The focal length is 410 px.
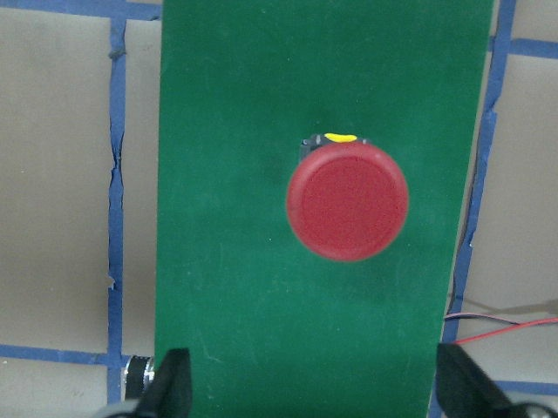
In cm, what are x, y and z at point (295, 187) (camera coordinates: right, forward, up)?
(0.5, 15.2, 0.8)

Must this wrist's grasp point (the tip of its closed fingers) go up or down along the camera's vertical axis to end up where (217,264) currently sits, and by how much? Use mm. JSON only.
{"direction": "up", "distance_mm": 30}

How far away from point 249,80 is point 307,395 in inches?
6.55

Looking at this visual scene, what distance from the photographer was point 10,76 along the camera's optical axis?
256mm

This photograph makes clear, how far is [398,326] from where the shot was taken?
0.212m

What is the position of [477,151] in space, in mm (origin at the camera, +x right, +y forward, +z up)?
(129, 266, 38)

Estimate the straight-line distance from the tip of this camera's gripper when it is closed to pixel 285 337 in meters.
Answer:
0.054

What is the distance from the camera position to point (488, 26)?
186mm

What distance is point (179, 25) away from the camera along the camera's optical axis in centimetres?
18.2

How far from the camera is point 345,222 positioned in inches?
5.87

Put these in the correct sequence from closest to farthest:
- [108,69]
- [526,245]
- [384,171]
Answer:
1. [384,171]
2. [108,69]
3. [526,245]

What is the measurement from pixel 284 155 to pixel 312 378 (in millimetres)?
120

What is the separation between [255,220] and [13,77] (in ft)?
0.624

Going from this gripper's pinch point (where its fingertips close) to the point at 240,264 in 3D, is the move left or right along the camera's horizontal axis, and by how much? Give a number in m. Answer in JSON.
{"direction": "left", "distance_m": 0.032}

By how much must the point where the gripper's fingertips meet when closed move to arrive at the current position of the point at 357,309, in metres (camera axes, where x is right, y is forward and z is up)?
(0.028, 0.050, 0.005)

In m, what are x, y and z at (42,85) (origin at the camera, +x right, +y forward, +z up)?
(-0.152, 0.258, 0.079)

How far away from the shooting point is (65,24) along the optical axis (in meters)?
0.251

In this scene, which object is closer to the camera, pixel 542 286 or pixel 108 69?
pixel 108 69

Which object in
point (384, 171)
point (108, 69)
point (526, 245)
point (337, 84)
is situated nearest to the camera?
point (384, 171)

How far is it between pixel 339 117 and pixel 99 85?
0.529ft

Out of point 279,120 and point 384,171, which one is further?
point 279,120

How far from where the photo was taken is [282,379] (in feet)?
0.713

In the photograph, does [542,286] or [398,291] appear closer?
[398,291]

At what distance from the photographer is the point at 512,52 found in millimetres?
253

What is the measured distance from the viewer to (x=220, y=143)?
0.633 feet

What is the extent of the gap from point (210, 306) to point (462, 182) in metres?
0.140

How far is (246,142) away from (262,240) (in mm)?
49
